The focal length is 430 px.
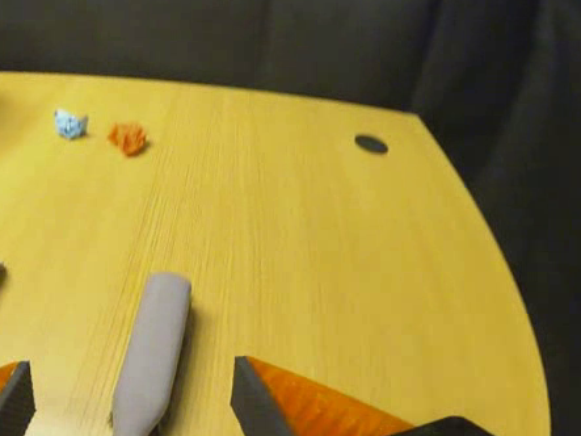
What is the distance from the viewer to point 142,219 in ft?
1.46

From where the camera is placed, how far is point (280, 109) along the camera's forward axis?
76.1 centimetres

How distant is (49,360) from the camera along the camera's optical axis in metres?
0.28

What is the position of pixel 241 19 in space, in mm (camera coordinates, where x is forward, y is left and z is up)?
(692, 63, 409)

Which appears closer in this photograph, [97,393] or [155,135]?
[97,393]

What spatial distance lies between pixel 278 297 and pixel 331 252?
3.94 inches

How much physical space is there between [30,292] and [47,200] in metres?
0.15

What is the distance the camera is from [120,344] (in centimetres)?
31.6

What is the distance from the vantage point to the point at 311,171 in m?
0.61

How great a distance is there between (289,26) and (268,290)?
569 mm

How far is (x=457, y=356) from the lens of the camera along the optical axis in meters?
0.40

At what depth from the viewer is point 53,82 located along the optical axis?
0.68 meters

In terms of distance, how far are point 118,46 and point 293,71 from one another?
0.35 meters

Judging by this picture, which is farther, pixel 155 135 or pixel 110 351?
pixel 155 135

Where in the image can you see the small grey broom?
[135,402]

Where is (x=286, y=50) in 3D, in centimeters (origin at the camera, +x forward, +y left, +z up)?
(75.5, -1.2, 35.7)

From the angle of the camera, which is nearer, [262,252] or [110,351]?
[110,351]

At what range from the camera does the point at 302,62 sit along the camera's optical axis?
77.8 cm
